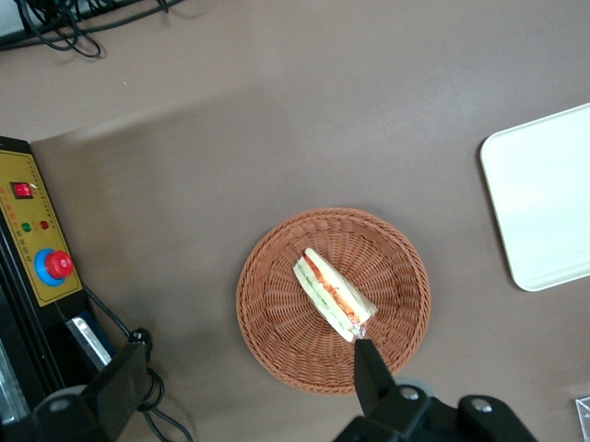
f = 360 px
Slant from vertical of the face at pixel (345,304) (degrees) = 49
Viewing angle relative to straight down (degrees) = 6
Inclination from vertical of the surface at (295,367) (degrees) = 39
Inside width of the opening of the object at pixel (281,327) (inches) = 10.7
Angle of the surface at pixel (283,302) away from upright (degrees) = 86
